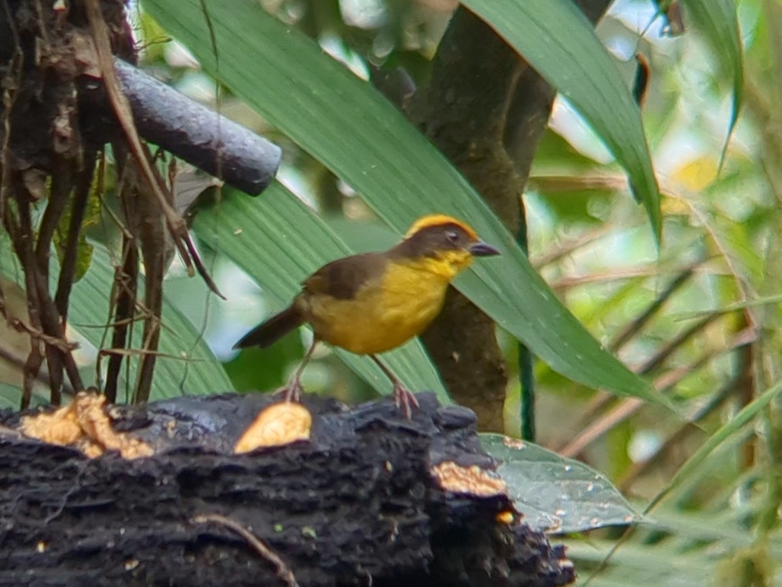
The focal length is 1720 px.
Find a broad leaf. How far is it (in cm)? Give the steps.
Position in the image: (556, 488)
Edge pixels: (481, 441), (633, 522)
Span in the image = √((633 − 481)² + (522 − 441)²) = 172 px
Real span ≈ 9.2 cm
Distance = focal length × real span / span in the image = 1720 × 9.2 / 172 = 92.0 cm
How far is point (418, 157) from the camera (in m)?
0.96
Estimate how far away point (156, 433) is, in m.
0.81
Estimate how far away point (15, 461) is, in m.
0.79
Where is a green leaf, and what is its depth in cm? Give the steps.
Position in the image: (296, 257)
Edge pixels: (223, 195), (449, 402)
Span in the image = √((449 − 223)² + (402 − 195)²) = 306 px
Real span ≈ 17.7 cm
Distance = focal length × real span / span in the image = 1720 × 17.7 / 306 = 99.5 cm
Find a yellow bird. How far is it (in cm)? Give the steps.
Position in the image: (376, 297)
Edge pixels: (234, 346), (477, 240)
Span in the image = √((477 − 234)² + (346 − 240)²) = 265 px
Real span ≈ 16.0 cm
Distance = focal length × real span / span in the image = 1720 × 16.0 / 265 = 103.8 cm
